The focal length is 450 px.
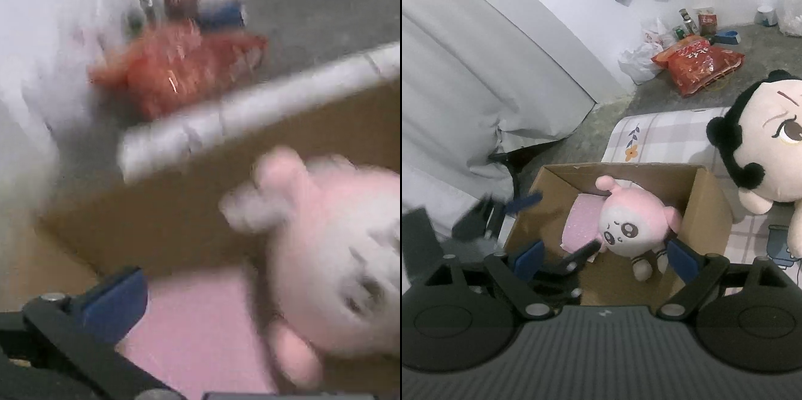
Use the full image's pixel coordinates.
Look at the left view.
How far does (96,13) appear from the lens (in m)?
1.46

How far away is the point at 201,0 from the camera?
1.60 m

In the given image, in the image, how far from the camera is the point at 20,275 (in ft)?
0.71

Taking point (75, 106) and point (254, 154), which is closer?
point (254, 154)

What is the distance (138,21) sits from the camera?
1.47 metres

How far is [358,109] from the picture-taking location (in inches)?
7.93

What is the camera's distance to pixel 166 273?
10.47 inches

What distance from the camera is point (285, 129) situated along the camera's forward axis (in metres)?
0.21

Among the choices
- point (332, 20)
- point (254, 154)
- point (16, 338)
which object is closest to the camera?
point (16, 338)

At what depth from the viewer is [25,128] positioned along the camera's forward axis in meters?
1.28

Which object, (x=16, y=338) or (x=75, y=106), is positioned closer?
(x=16, y=338)

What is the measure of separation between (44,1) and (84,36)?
0.34m

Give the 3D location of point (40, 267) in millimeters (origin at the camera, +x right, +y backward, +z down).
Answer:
(-89, -235, 38)

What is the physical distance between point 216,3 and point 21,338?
1.63 m

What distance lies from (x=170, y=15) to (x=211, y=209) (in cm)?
146.6

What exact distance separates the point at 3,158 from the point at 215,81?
0.71 metres

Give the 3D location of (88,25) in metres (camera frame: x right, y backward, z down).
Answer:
(-0.394, -1.405, -0.570)

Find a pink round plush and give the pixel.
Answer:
(359, 267)
